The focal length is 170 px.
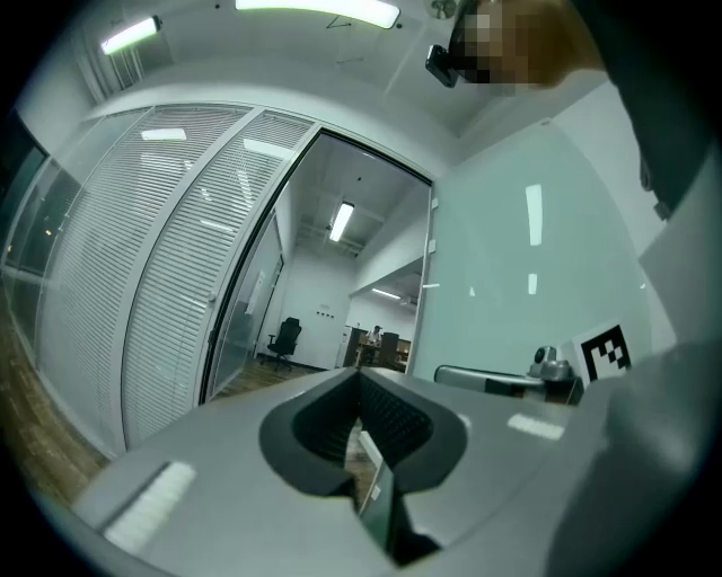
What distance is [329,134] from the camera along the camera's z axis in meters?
0.815

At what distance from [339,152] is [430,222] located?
204.7cm

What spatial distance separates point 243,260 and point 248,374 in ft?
7.787

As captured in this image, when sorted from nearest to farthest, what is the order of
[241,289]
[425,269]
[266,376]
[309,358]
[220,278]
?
1. [220,278]
2. [425,269]
3. [241,289]
4. [266,376]
5. [309,358]

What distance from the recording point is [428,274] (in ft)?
2.789

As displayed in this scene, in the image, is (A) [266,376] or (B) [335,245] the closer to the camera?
(A) [266,376]

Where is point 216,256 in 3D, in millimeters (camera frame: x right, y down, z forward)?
(-535, -106, 519)

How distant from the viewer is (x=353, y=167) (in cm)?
227.3

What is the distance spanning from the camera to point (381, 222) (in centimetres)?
305.3

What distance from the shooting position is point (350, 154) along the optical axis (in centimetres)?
208.7

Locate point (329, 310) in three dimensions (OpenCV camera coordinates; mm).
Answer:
(-673, 575, 3745)

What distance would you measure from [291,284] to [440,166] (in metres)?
3.356

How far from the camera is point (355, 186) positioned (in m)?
2.589

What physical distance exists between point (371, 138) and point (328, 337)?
3536 mm

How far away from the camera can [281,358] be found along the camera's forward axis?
3068 millimetres

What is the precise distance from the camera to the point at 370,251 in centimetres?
308.1

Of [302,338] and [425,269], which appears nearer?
[425,269]
